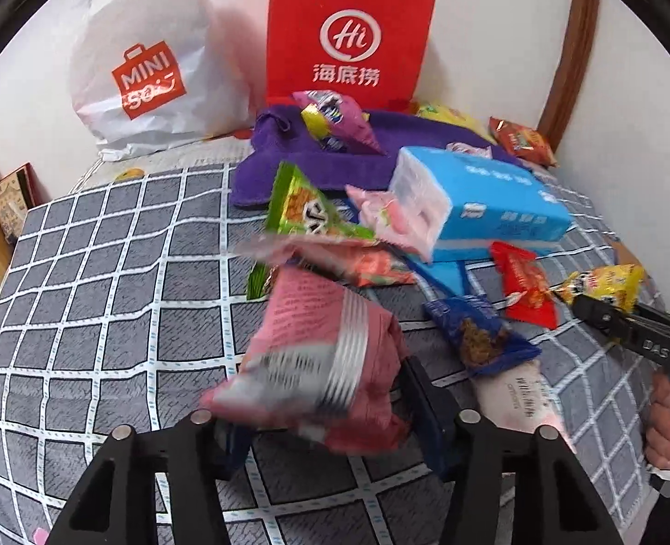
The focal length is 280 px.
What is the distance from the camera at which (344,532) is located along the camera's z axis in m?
0.078

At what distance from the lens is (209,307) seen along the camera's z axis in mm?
149

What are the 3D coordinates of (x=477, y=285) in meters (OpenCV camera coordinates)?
(0.103, 0.009, 0.186)

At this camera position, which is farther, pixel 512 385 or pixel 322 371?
pixel 512 385

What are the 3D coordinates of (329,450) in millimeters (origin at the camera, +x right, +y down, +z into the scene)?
(-2, 72, 99)

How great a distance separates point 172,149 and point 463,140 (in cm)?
43.6

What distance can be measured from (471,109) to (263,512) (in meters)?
0.708

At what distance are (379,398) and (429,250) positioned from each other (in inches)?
5.09

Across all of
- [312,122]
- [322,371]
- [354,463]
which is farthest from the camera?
[312,122]

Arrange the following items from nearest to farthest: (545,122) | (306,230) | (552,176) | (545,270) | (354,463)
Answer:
1. (354,463)
2. (306,230)
3. (545,270)
4. (552,176)
5. (545,122)

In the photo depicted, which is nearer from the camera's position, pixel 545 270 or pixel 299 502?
pixel 299 502

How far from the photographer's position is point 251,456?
9.5 centimetres

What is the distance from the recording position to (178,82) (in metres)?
0.251

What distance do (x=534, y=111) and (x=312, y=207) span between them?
752 millimetres

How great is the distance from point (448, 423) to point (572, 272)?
261mm

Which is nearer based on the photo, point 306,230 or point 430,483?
point 430,483

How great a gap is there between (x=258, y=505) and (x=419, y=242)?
6.70 inches

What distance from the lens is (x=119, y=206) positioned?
0.202m

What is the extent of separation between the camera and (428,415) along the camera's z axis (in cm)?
7.6

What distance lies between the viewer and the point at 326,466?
0.095 metres

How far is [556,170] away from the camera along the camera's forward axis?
0.555 meters

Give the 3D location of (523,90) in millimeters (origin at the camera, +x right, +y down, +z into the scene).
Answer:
(451, -450, 465)

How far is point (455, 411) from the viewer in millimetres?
75
